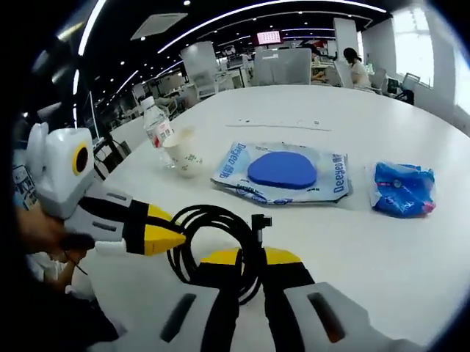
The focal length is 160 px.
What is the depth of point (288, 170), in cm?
25.1
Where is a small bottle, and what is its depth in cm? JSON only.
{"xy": [157, 127], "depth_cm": 28.4}
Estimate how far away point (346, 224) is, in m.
0.172
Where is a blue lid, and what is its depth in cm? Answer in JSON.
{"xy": [288, 170], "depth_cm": 25.1}
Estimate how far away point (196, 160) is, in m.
0.302
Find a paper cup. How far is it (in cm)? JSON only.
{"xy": [178, 144], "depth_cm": 26.3}
